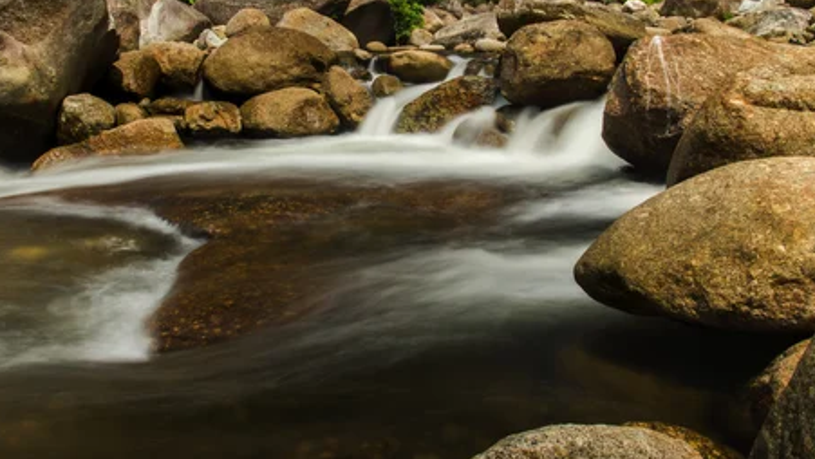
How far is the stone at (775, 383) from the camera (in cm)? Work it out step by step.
Endpoints: (809, 338), (753, 424)
Actual span ~ 37.9 cm
Apparent span = sqrt((809 - 753)**2 + (424 - 338)**2) = 103 px
Focal length ~ 790 px
Distance = focal length * actual span / apparent span = 790 * 37.9 / 103 = 290.7 cm
